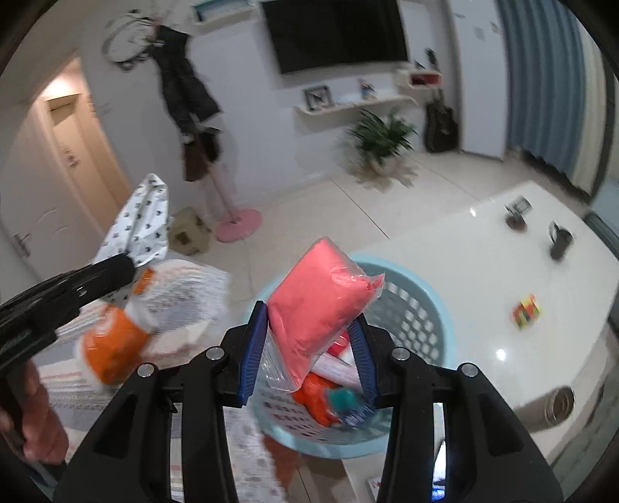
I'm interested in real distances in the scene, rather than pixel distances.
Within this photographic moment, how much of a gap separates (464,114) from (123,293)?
240.3cm

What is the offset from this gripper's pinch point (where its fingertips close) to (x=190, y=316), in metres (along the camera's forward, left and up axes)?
(0.102, 0.131, -0.035)

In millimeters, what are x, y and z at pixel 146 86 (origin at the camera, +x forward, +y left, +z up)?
(1021, 1097, 1105)

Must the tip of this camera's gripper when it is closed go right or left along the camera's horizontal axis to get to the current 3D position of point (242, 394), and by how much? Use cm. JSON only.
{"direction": "left", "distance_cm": 2.3}

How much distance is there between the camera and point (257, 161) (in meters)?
1.648

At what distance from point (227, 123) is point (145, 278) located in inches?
58.29

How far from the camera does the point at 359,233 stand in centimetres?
134.3

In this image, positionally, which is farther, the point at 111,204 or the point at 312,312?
the point at 111,204

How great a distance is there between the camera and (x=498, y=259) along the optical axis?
54.4 cm

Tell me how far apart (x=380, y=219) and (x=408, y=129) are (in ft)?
2.316

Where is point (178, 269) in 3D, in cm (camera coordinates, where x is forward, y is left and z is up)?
(28.6, 17.5, -2.4)

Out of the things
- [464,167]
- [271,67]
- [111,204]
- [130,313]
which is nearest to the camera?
[130,313]

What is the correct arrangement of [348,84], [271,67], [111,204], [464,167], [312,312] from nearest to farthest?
[312,312] < [271,67] < [348,84] < [464,167] < [111,204]

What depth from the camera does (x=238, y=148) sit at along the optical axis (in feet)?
5.062

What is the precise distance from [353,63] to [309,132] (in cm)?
64.9

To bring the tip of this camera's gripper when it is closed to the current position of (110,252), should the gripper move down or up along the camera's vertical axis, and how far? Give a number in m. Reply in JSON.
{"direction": "up", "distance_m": 0.036}

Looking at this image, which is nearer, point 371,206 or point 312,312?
point 312,312

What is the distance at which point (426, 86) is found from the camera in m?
1.418

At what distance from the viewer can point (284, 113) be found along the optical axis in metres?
1.476

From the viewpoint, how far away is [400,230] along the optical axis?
1.294 m

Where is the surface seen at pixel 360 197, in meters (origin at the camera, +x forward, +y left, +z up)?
(1.596, -0.355, 0.372)

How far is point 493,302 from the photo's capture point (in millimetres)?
465

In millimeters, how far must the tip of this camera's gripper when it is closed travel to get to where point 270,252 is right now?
1295

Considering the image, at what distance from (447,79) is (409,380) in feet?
8.263

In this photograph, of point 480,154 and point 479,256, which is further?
point 480,154

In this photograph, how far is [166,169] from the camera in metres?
1.451

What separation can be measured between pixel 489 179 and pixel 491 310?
1588 mm
